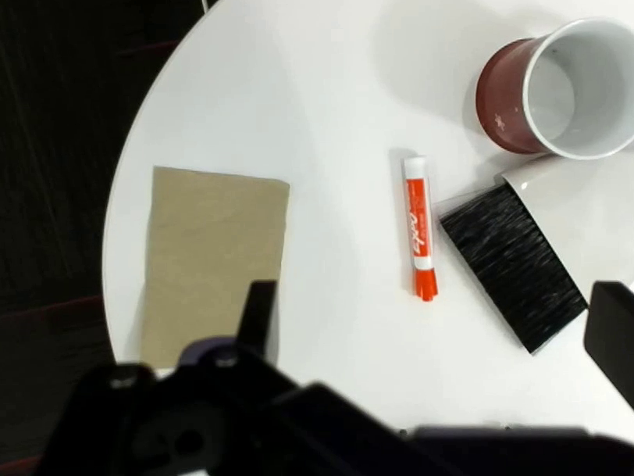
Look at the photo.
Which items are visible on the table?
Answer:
A cup, a marker, a brush with bristles and a flat rectangular sheet are visible on the table.
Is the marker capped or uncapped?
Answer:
The marker is capped.
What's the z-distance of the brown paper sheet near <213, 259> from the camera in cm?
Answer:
46.4
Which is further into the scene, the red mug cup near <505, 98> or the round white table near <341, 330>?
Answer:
round white table
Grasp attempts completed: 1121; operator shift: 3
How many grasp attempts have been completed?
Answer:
1121 grasp attempts
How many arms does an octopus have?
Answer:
An octopus has eight arms.
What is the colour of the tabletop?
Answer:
White
